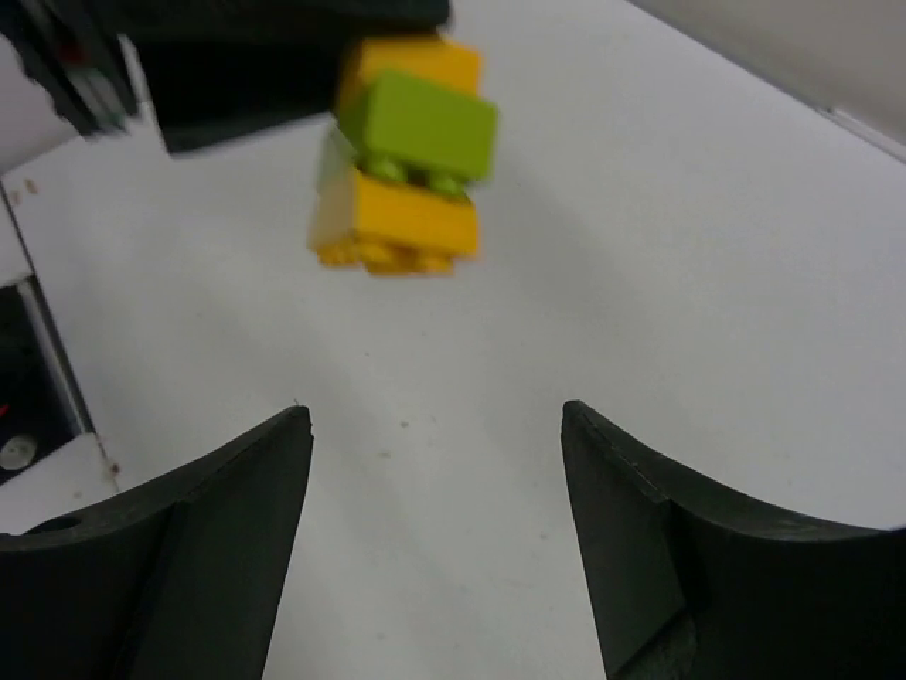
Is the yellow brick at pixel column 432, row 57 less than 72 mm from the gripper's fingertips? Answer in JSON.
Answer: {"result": false}
